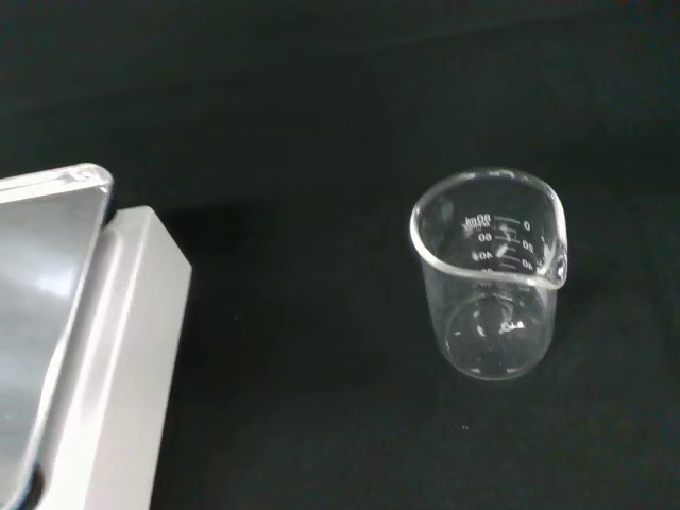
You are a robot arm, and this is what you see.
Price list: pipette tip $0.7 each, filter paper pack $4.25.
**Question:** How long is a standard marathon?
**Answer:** A standard marathon is about 42.2 kilometres long.

**Question:** Guess how far the scale at (73, 352) is from the lens. Give it in inches.
**Answer:** Somewhere near 9.3 inches.

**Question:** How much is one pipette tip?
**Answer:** One pipette tip costs $0.7.

**Question:** Relative to the camera, is pixel (510, 51) farther off than pixel (68, 22)?
**Answer:** no

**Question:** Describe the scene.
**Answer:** An empty clear glass beaker with white graduation marks stands on a black surface. On the left, partly out of view, is a white device with a shiny, clear-edged plate on top.

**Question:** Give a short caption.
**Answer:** Empty glass beaker on black cloth

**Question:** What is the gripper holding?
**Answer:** No gripper is visible, and nothing in view appears to be held.

**Question:** Next: pixel (192, 115) or pixel (424, 293), which is closer to the camera?
**Answer:** Pixel (424, 293).

**Question:** At what distance from the camera does pixel (115, 483) appear? Give it in inches.
**Answer:** Roughly 9.3 inches from the viewpoint.

